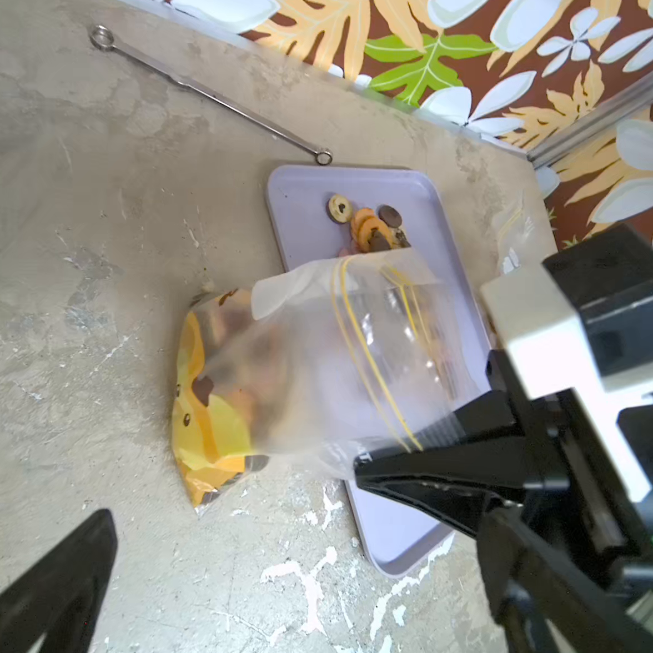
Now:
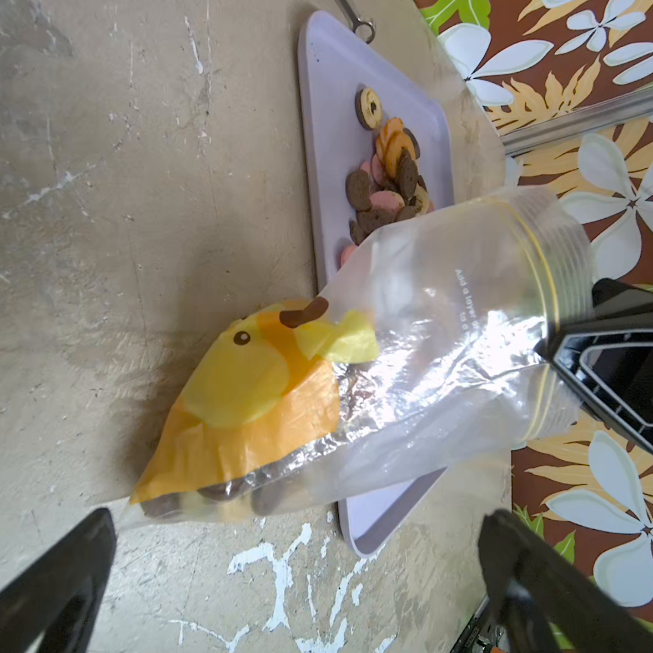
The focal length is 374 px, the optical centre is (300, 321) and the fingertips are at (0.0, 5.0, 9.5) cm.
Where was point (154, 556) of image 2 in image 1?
[201, 564]
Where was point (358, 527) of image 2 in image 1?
[383, 554]
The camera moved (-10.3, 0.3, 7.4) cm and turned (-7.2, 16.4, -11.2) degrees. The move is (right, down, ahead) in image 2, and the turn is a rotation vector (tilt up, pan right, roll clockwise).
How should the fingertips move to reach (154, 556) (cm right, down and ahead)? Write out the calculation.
Same point in image 1: (201, 564)
Lens distortion: small
Without the rotation = (201, 564) rotated by (7.2, -16.4, 11.2) degrees = (39, 495)
Disparity in x = 39 − 154 = -115 px
Pixels from centre = 39 − 300 = -261 px
Depth = (focal length × move right − pixels from centre × move ahead) / disparity = (374 × (-10.3) − (-261) × 7.4) / (-115) = (-3852.2 − (-1931.4)) / (-115) = -1920.8 / (-115) = 16.7 cm
Right of the camera ≈ -6.5 cm
Down from the camera ≈ 9.8 cm
From the fingertips = (right, down, depth) − fingertips = (-6.5, 9.8, 16.7) − (0.0, 5.0, 9.5) = (-6.5, 4.8, 7.2) cm
Would the fingertips close on that exact spot? no
